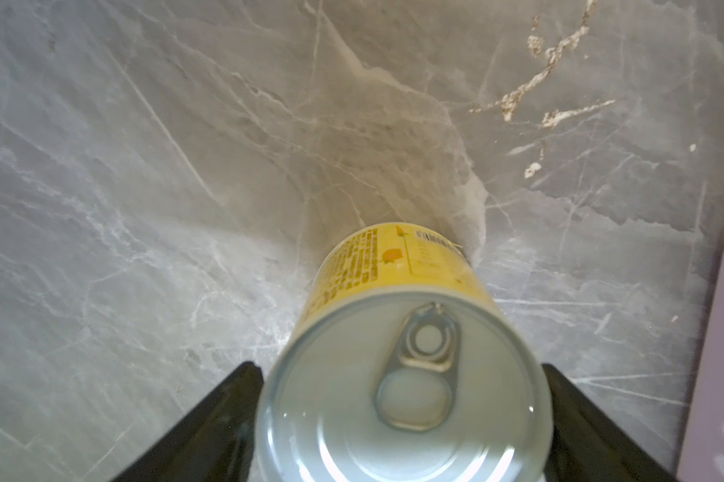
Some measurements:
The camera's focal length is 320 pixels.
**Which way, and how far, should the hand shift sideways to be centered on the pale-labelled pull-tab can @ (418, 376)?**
7 millimeters to the right

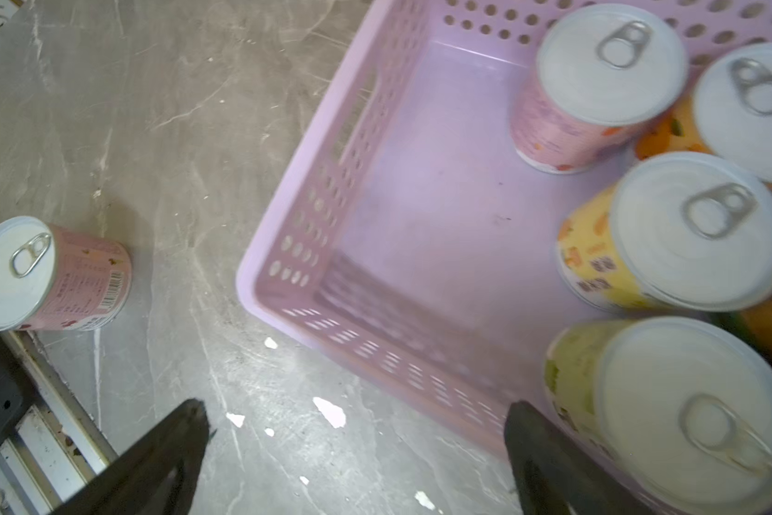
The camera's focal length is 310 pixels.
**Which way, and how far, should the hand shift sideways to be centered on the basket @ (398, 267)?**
35 millimeters to the right

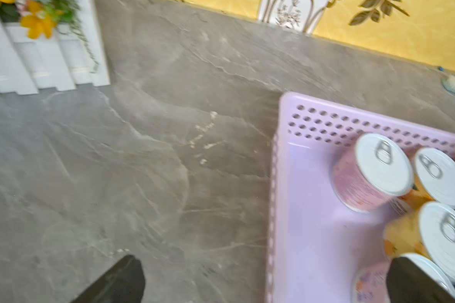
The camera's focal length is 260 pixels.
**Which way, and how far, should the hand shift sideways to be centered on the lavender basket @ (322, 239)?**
71 millimeters to the right

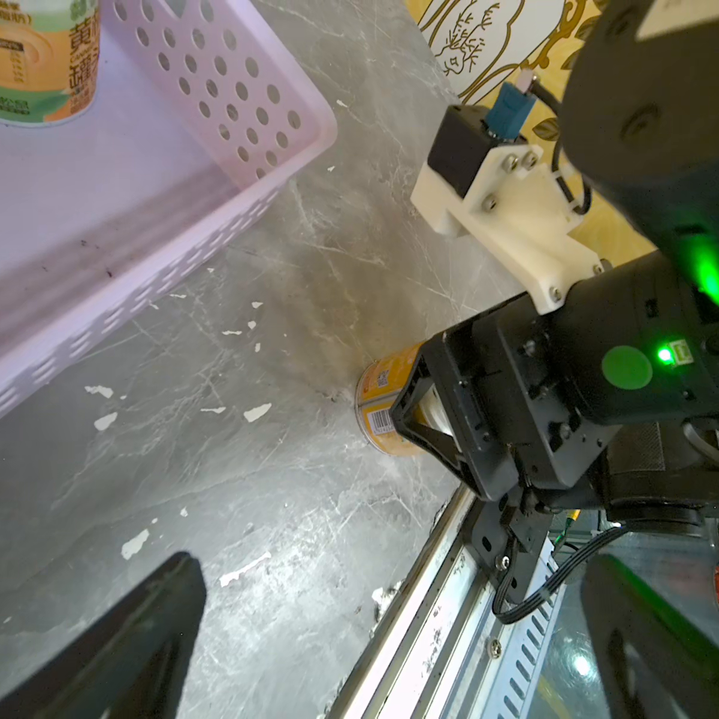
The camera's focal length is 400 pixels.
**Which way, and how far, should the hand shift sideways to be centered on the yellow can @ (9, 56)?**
157 millimeters to the left

